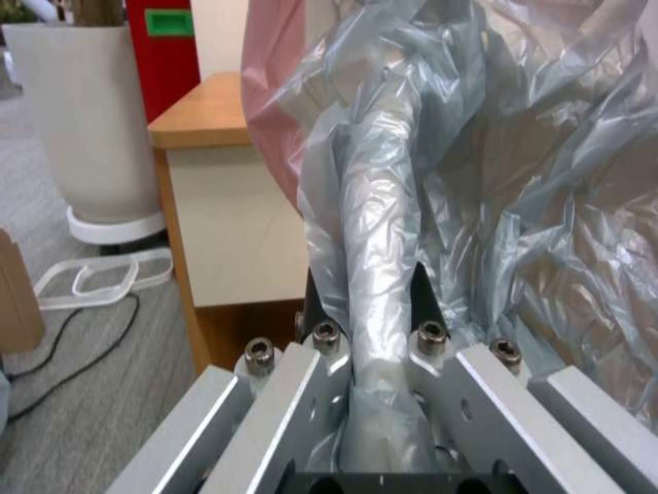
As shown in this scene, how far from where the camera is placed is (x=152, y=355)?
738 mm

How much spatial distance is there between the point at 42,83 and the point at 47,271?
1.289 ft

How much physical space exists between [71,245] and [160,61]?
25.27 inches

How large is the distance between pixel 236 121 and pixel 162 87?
0.539 m

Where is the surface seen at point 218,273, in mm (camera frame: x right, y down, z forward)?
(-126, 23, 385)

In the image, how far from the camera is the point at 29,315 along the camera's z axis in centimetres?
73.9

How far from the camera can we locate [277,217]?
36.5 centimetres

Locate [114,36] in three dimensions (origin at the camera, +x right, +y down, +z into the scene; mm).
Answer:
(-511, -377, 795)

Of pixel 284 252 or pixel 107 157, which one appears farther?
pixel 107 157

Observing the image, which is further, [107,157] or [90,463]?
[107,157]

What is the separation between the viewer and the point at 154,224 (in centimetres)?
100.3

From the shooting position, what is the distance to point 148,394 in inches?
26.14

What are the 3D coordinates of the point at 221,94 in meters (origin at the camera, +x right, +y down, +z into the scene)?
(-0.142, -0.151, 0.442)

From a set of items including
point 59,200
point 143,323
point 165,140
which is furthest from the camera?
point 59,200

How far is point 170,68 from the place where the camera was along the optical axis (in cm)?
74.4

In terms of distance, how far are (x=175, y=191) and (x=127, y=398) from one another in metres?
0.474

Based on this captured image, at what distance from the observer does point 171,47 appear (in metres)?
0.730

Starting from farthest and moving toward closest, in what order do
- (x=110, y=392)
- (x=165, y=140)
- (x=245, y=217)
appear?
1. (x=110, y=392)
2. (x=245, y=217)
3. (x=165, y=140)

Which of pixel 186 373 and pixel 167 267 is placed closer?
pixel 186 373

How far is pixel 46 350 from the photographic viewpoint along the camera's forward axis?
2.441 ft

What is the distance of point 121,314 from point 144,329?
0.090 metres

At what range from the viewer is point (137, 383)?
68.3 centimetres

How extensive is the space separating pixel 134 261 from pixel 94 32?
448 millimetres
